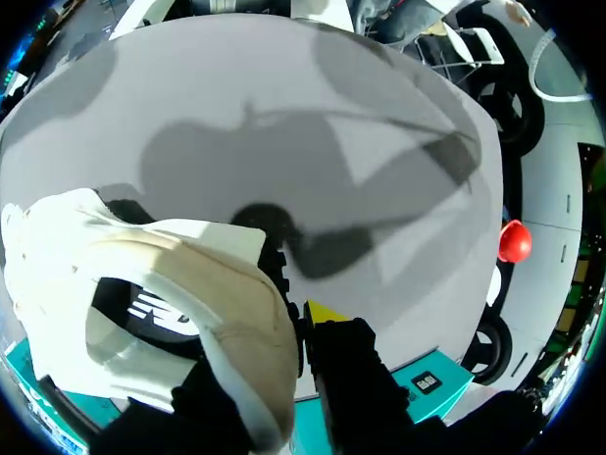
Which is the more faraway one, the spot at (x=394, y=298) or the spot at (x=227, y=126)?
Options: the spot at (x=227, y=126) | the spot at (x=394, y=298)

the spot at (x=394, y=298)

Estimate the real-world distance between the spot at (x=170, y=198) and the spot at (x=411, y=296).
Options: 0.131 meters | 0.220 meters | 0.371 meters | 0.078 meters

0.371 meters

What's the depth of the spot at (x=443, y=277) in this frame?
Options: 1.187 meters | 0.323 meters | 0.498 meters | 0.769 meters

0.323 meters

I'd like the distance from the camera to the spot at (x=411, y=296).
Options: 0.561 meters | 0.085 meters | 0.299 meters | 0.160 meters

0.299 meters

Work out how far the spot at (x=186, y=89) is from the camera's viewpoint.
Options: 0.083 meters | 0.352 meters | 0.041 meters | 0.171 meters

0.171 meters

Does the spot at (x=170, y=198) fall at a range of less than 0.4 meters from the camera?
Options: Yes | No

Yes

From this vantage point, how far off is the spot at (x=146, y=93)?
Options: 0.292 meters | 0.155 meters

0.155 meters

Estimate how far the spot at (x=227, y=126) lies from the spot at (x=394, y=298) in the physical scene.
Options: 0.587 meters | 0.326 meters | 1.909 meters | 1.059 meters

0.326 meters

